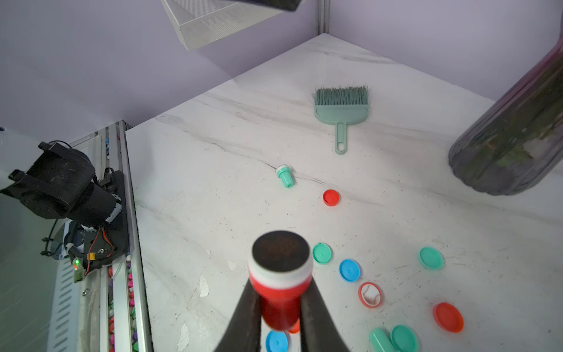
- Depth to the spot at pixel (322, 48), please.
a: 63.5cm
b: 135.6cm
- a
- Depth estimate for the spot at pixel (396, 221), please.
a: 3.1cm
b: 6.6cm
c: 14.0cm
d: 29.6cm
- d
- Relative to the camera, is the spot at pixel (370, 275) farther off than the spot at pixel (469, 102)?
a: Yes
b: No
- b
